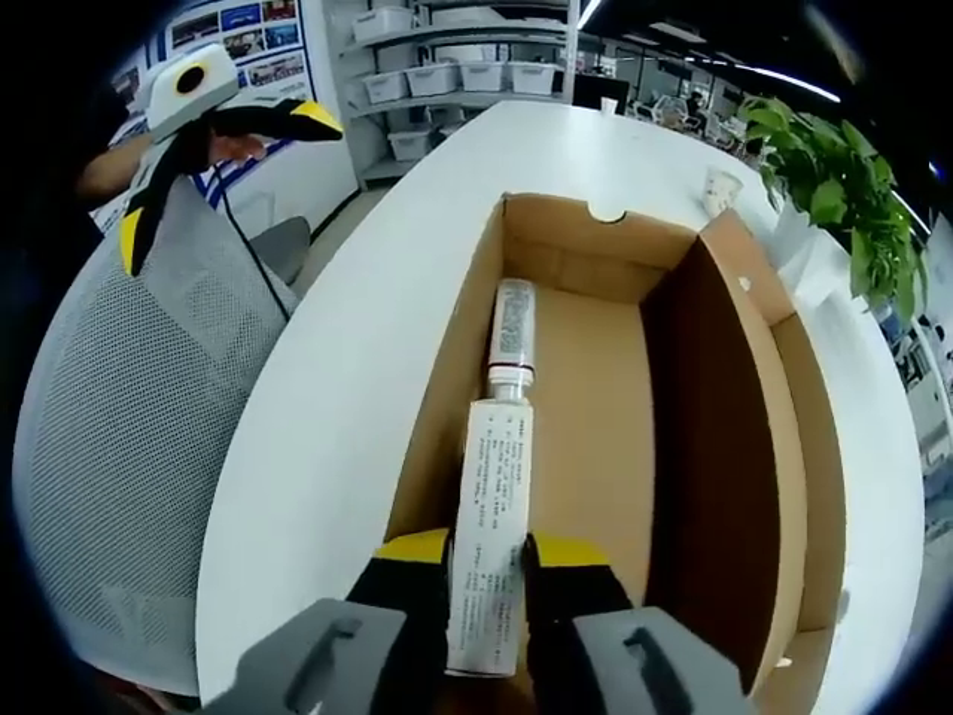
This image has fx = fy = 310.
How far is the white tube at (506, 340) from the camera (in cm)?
19.7
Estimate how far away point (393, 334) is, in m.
0.242
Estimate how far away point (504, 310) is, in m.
0.209
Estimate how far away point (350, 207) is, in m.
1.840
